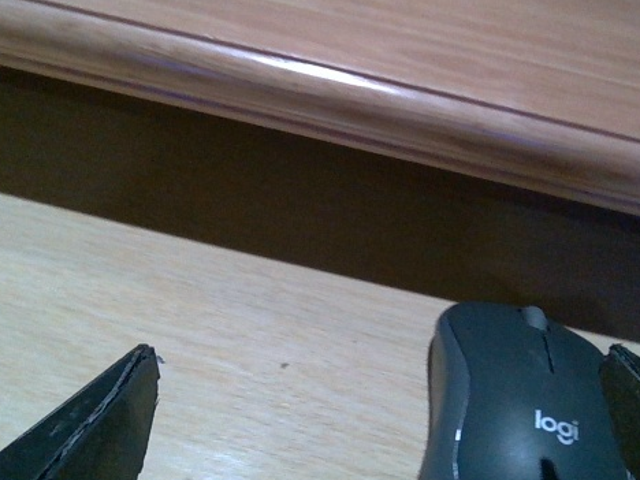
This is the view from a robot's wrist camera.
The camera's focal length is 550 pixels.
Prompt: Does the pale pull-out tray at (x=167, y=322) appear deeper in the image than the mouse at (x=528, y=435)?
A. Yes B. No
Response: A

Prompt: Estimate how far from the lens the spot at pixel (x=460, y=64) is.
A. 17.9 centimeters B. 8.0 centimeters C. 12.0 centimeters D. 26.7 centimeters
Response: A

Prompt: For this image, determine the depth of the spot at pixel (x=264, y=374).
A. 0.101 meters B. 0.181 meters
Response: B

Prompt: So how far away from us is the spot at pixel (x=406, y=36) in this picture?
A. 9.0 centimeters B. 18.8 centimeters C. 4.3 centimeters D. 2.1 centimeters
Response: B

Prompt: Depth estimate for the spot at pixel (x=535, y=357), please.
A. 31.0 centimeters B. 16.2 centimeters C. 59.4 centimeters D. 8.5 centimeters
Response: B

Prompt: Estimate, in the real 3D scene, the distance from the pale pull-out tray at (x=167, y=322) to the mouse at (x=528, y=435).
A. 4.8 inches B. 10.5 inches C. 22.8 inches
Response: A

